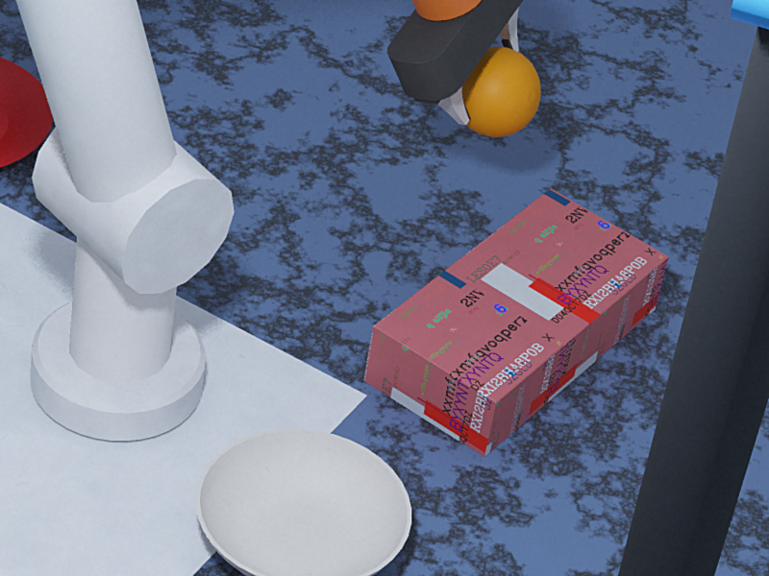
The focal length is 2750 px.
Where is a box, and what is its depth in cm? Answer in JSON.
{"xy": [514, 321], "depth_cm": 197.2}
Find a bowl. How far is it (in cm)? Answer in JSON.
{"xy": [303, 506], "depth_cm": 187.9}
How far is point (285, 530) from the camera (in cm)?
186.1
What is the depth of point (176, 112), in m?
2.190
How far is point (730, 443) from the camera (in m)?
1.339
